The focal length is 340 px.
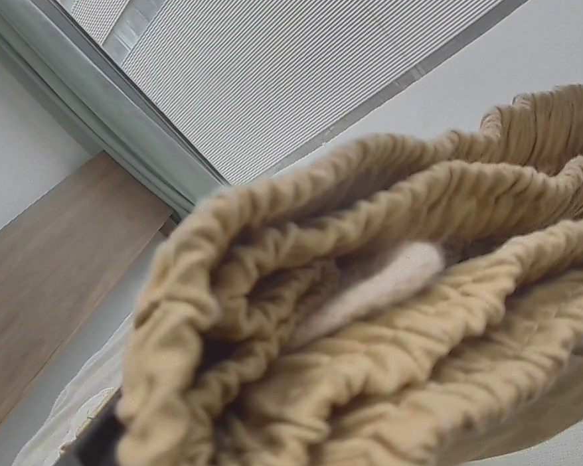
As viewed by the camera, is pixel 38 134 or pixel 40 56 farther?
pixel 38 134

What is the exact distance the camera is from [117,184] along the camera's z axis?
1.203 m

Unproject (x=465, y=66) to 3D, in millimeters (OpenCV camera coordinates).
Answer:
(391, -336, 672)

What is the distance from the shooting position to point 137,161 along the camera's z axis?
1.184 metres

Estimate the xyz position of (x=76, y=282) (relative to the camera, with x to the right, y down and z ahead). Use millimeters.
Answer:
(-663, 181, 958)

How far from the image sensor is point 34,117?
42.30 inches

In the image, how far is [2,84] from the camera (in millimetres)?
979

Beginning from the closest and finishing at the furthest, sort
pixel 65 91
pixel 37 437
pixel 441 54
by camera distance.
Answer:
pixel 37 437
pixel 441 54
pixel 65 91

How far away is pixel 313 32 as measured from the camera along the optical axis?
922 mm

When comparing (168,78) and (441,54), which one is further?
(168,78)

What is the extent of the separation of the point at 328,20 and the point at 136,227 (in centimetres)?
97.0

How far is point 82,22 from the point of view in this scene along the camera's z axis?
1023 millimetres

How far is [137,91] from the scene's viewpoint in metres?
1.140

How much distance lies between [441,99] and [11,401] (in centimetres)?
125.4

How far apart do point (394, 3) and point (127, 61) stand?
0.967 metres

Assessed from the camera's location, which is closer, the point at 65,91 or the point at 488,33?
the point at 488,33

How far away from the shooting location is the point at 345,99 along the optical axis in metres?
1.028

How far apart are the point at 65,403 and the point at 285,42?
1.202 meters

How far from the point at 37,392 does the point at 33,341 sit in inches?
5.78

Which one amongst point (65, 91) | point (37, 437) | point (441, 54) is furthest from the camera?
point (65, 91)

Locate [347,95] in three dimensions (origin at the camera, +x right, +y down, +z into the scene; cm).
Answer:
(18.5, -41.3, 101.8)

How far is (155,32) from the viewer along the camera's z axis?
39.55 inches

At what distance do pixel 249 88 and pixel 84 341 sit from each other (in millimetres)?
980
